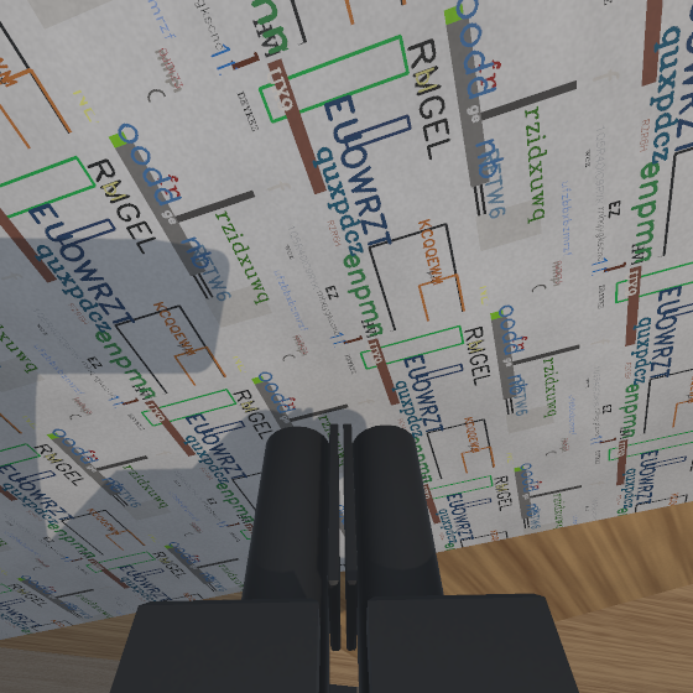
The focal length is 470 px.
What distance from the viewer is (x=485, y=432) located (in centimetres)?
12.1

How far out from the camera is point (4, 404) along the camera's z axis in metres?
0.108

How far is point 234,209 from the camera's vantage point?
8.3cm

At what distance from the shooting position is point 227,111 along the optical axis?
7.3cm

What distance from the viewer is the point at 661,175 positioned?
0.082 m

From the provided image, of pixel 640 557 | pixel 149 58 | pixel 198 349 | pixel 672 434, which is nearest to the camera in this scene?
pixel 149 58

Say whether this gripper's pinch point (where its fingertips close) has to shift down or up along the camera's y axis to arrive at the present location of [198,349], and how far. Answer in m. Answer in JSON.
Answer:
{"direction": "up", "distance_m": 0.024}

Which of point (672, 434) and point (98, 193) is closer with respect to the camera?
point (98, 193)

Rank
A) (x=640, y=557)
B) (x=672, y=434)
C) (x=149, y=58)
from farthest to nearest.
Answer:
1. (x=640, y=557)
2. (x=672, y=434)
3. (x=149, y=58)

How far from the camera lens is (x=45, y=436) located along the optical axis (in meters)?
0.115

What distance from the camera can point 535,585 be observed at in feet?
0.569

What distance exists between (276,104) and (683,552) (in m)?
0.190

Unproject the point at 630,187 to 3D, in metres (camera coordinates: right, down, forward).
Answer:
(0.050, -0.028, 0.083)

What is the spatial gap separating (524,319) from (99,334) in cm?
8.9

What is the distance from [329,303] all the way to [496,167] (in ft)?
0.129

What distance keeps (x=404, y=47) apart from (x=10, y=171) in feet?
0.215

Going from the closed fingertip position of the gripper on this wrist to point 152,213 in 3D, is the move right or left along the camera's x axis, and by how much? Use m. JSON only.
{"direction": "left", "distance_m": 0.033}

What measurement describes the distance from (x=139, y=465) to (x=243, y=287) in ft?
0.205

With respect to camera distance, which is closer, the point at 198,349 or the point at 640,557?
the point at 198,349

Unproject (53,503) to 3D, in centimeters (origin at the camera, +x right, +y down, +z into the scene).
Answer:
(-8.1, 4.3, 13.1)

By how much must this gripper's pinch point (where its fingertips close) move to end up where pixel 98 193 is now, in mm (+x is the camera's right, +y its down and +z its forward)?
(-41, -50, -21)

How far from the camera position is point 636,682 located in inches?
9.75

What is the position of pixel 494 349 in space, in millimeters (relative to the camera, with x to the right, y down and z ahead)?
(33, 1, 104)

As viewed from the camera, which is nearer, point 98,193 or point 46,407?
point 98,193

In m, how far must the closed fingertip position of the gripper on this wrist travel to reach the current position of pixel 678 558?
0.143

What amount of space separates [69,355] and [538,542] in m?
0.147

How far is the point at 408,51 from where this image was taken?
69 millimetres
